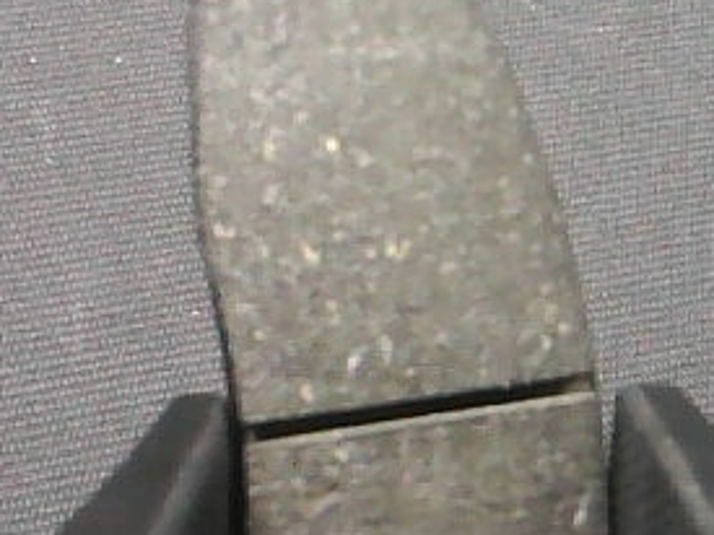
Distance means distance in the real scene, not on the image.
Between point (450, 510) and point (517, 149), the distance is 3.3 cm.
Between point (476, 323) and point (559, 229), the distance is 1.2 cm.
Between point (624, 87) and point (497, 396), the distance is 22.0 cm.
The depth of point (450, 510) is 11.0 cm.
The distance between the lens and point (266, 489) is 11.0 cm.
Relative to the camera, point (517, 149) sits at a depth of 11.7 cm.
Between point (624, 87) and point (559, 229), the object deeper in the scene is point (624, 87).
